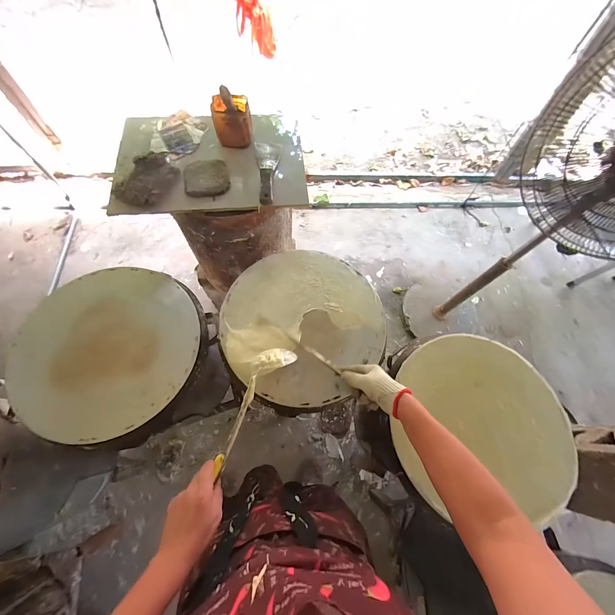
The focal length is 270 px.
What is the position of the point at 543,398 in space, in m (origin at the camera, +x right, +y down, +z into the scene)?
(0.521, 0.200, 0.604)

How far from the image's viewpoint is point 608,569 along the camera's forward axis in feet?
1.659

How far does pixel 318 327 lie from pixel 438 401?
1.021 feet

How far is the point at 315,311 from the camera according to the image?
661mm

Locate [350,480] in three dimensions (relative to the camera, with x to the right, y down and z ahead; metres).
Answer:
(0.194, 0.774, 1.225)

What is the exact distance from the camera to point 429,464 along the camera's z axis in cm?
41.2

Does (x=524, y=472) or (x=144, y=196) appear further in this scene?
(x=144, y=196)

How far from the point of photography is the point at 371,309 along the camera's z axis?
2.218ft

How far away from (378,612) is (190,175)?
0.828 m

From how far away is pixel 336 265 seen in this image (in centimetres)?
72.5

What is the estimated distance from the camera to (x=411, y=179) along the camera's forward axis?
2107 millimetres

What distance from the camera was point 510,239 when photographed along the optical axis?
1.843 metres

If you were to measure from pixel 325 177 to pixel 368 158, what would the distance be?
0.424 meters

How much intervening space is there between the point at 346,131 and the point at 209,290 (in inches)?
78.16

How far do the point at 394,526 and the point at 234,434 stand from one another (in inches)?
31.94

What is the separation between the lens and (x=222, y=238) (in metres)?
0.757

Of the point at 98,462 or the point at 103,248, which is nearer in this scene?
the point at 98,462

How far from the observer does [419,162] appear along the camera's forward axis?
2.252 m

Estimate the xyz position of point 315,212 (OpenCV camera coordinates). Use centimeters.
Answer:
(5.7, -65.2, 187.1)

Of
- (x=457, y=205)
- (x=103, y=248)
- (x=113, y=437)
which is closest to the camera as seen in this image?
(x=113, y=437)

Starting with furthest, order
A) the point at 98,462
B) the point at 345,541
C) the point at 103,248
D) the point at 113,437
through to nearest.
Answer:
the point at 103,248 > the point at 98,462 > the point at 113,437 > the point at 345,541

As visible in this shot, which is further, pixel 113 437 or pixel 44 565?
pixel 44 565

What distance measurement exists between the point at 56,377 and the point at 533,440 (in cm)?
100.7
